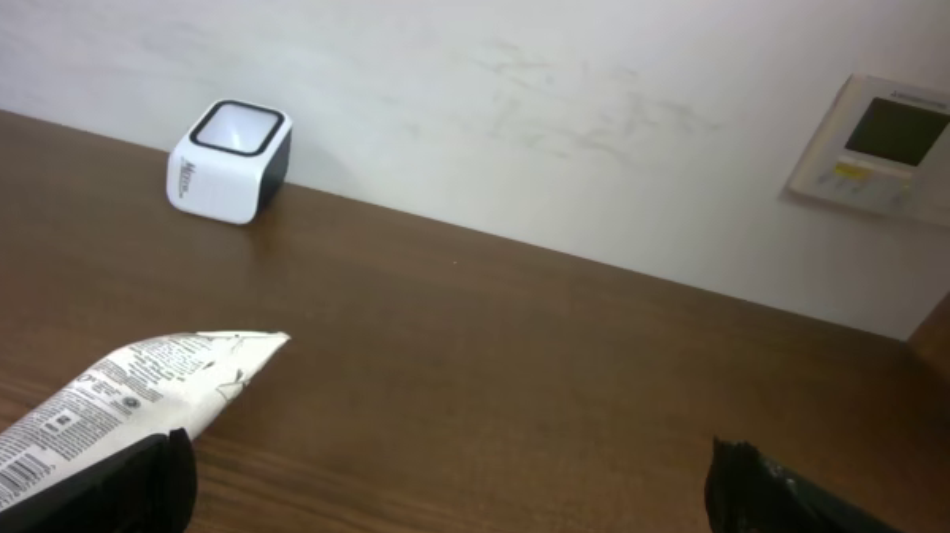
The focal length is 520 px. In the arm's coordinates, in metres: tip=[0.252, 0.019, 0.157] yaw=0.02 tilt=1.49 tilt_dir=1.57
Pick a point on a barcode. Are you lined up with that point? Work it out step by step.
Barcode: pixel (21, 473)
Where the gripper would land if lowered vertically: below the image
Gap right in the image ≈ -0.144 m
Gap up in the image ≈ 0.072 m
Image right, in the arm's axes = (cos(yaw), sin(yaw)) = (cos(0.02), sin(0.02)) = (1.000, 0.020)
Image up, in the arm's axes = (-sin(yaw), cos(yaw)) = (-0.020, 1.000)
Move = gap right × image right + gap up × image up = -0.144 × (1.000, 0.020) + 0.072 × (-0.020, 1.000) = (-0.145, 0.069) m
New position = tip + move = (0.252, 0.019) + (-0.145, 0.069) = (0.107, 0.088) m
Distance to move = √((-0.145)² + 0.069²) = 0.161 m
Lined up (within 0.02 m)? 0.161 ≥ 0.02, so no
